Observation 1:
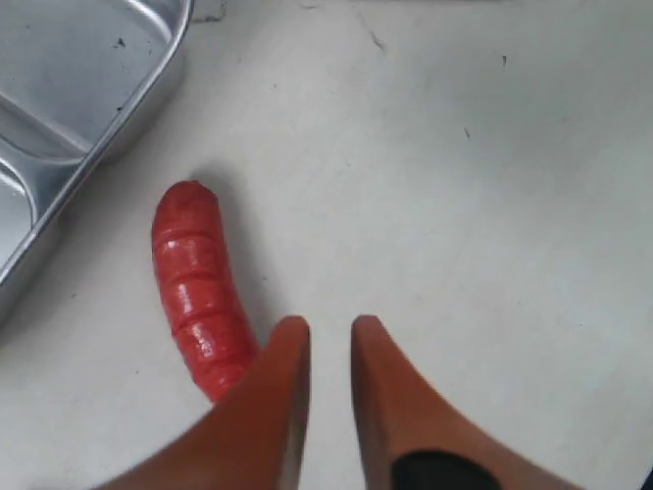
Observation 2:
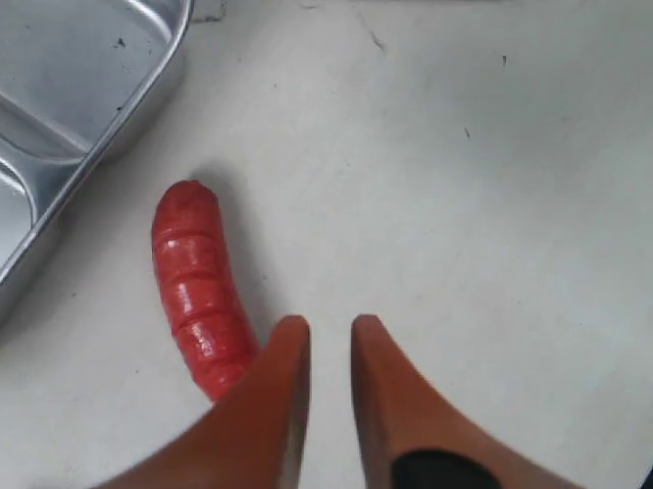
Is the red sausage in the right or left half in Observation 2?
Left

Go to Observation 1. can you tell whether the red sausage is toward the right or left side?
Left

